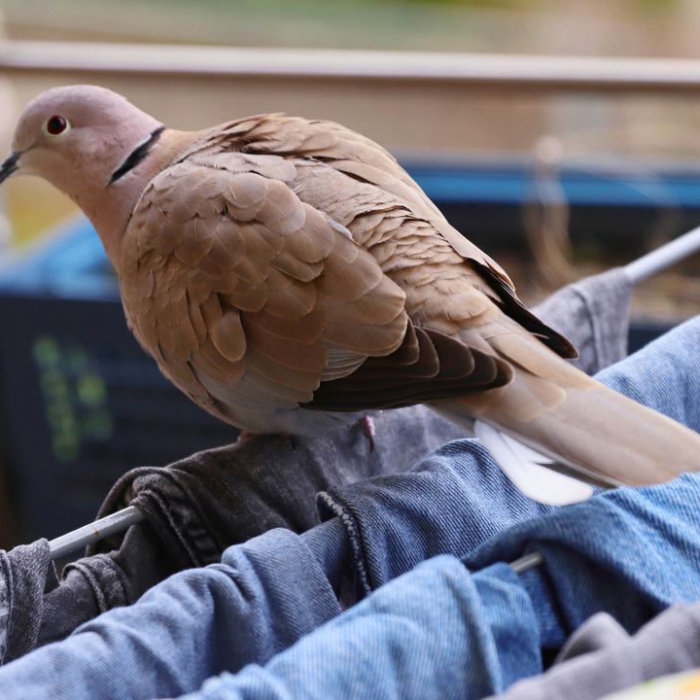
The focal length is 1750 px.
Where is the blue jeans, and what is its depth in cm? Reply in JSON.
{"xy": [664, 379], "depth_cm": 63.4}
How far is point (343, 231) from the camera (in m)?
0.647
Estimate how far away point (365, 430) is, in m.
0.677
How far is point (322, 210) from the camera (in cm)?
65.8
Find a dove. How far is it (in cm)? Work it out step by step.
Pixel: (329, 290)
Edges: (19, 126), (690, 471)
Size in pixels = √((690 − 19)² + (471 − 126)²) = 754 px
Physical size ≈ 28.1 cm
Distance = focal length × physical size ÷ size in pixels = 1750 × 28.1 ÷ 754 = 65.2 cm
